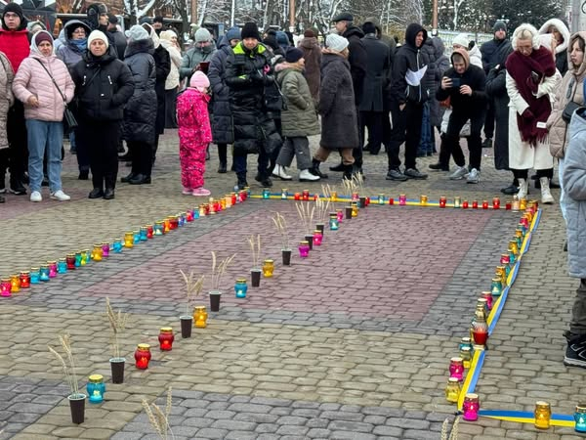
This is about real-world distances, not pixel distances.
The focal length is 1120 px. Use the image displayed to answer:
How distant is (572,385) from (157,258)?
4.98 metres

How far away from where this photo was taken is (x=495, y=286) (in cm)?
912

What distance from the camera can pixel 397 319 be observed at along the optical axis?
8.41 meters

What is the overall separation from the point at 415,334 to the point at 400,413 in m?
1.75

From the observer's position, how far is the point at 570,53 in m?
8.73

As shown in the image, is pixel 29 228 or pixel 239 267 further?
pixel 29 228

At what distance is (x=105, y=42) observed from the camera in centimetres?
1395

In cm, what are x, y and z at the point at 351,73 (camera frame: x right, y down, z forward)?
(87, -218, 1680)

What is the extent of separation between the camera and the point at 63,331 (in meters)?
7.95

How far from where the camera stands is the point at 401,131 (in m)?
16.2

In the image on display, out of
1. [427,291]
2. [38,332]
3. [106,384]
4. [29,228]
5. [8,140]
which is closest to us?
[106,384]

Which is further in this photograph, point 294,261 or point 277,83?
point 277,83

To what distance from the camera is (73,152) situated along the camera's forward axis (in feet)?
63.1

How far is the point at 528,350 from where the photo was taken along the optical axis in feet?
24.9

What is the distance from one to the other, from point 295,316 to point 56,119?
634 centimetres

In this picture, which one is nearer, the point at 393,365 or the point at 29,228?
the point at 393,365

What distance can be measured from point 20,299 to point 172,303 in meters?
1.22

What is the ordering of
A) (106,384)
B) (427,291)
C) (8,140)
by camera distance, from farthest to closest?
(8,140), (427,291), (106,384)

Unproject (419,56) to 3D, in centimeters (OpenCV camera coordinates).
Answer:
(182, -236, 1622)

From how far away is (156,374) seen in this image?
690cm

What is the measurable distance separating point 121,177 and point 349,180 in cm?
361

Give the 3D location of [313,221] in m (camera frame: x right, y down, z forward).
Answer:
(0.24, 0.02, 12.85)

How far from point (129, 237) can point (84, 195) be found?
376 cm
